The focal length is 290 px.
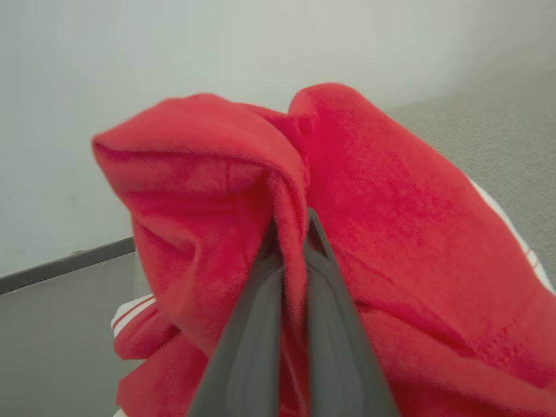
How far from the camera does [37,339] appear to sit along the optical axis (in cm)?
60.5

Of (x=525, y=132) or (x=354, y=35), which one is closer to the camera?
(x=525, y=132)

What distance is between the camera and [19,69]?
455mm

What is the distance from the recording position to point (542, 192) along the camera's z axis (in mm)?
262

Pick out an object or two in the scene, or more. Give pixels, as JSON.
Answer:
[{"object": "clothing", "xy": [383, 232]}]

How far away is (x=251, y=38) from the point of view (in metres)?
0.534

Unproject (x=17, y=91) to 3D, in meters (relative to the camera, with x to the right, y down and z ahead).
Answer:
(-0.423, -0.191, 0.471)

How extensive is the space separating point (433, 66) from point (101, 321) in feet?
3.075

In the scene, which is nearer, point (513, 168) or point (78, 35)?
point (513, 168)

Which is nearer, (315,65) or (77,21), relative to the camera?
(77,21)

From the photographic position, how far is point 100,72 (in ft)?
1.621

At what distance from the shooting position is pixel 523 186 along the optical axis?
27.2 cm

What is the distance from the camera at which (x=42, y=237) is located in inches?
25.02

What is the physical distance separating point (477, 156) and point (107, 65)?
1.839 ft

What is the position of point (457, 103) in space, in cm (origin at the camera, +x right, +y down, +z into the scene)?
(25.3, -14.7, 41.1)

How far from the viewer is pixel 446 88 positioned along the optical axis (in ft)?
2.289

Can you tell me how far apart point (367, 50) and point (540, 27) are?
1.473ft

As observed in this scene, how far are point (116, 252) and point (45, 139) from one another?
12.14 inches
